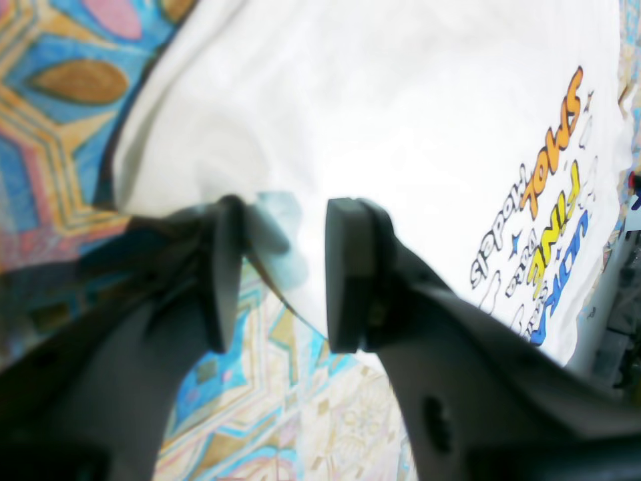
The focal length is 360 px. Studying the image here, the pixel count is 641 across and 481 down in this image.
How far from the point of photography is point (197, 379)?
119 mm

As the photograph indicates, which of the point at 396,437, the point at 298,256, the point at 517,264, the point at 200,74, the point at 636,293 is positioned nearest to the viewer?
the point at 200,74

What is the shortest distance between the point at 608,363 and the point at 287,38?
1.50 metres

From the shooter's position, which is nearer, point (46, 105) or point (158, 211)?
point (46, 105)

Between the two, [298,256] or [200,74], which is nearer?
[200,74]

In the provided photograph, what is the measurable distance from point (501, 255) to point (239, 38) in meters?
0.26

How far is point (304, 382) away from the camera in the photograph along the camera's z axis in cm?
15.6

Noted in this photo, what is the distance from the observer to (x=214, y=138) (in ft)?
0.35

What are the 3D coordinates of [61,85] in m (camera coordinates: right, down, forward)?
(-0.059, -0.036, 0.079)

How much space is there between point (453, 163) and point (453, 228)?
0.04 m

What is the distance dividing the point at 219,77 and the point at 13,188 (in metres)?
0.06

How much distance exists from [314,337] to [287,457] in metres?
0.06

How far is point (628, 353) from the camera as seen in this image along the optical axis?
4.089ft

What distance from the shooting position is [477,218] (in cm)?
24.8

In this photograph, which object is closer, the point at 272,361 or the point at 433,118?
the point at 272,361

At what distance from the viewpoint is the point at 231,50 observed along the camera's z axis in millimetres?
104

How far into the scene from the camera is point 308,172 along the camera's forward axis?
0.13 metres

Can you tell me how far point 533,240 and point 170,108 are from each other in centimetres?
34.1

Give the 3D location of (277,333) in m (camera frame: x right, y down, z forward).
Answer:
(-0.017, 0.036, 0.138)

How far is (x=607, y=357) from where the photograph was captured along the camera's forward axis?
120.2 cm

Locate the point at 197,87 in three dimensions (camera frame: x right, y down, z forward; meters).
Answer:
(-0.035, -0.043, 0.100)

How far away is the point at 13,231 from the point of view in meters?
0.08

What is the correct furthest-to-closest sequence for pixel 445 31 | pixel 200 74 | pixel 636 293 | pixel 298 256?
pixel 636 293 > pixel 445 31 > pixel 298 256 > pixel 200 74
